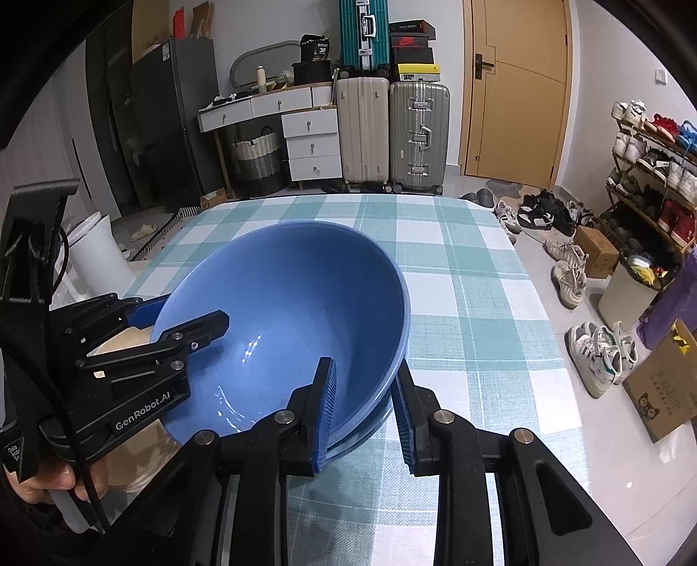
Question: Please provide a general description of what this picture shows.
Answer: Black grippers hold a glossy blue bowl above a table with a checked cloth, in a room containing suitcases, a white desk, a wooden door and many shoes.

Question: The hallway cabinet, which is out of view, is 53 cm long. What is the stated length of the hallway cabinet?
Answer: 53 cm.

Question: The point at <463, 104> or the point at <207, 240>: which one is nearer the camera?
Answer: The point at <207, 240>

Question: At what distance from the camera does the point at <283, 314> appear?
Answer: 8.9 inches

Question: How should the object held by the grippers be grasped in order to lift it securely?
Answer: Firmly by its rim.

